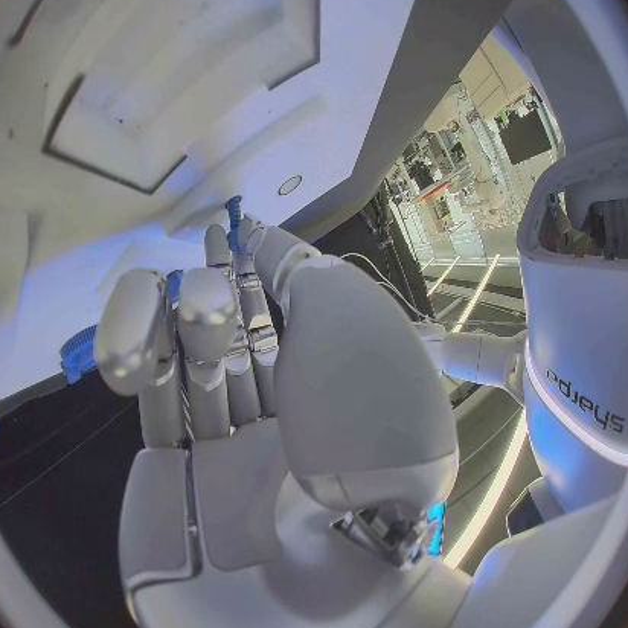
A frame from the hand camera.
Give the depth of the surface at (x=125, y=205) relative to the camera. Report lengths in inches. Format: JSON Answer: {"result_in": 2.4}
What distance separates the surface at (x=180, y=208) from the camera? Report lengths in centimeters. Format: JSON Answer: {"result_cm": 9.2}
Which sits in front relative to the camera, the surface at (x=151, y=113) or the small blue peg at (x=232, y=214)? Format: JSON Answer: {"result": "surface at (x=151, y=113)"}
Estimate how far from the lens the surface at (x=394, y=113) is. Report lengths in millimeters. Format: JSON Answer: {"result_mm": 146}
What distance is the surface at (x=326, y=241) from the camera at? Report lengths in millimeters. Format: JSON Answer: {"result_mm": 670}
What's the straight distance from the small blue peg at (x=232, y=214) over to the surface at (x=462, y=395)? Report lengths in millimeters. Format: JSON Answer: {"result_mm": 4174}
